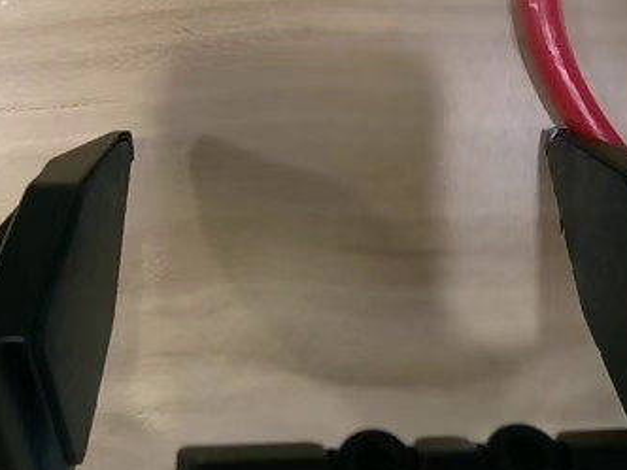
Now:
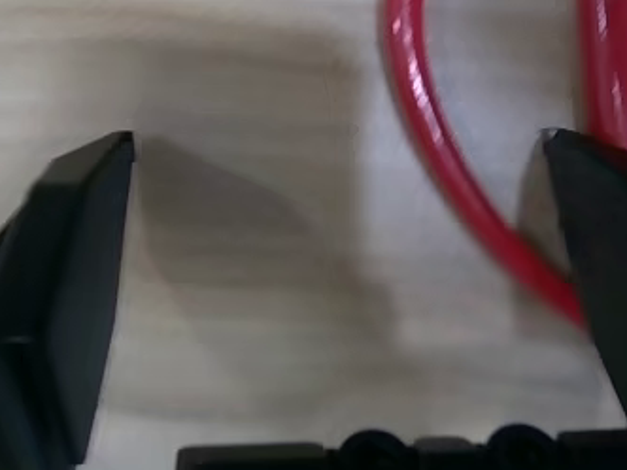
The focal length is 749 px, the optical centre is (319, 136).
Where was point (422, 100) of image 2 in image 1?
[563, 62]
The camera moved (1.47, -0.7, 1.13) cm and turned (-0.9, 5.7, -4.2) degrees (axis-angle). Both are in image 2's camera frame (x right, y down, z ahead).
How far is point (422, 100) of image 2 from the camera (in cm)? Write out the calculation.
Match in image 1: (563, 62)
Lens distortion: small
With the camera's turn undone = (563, 62) rotated by (0.9, -5.7, 4.2) degrees = (488, 67)
Shift in x = 488 - 422 = 66 px
Pixels from centre = 488 - 319 = 169 px
Depth = (focal length * move right - pixels from centre * move ahead) / shift = (749 * 1.47 - 169 * 1.13) / 66 = (1101.03 - 190.97) / 66 = 910.06 / 66 = 13.8 cm
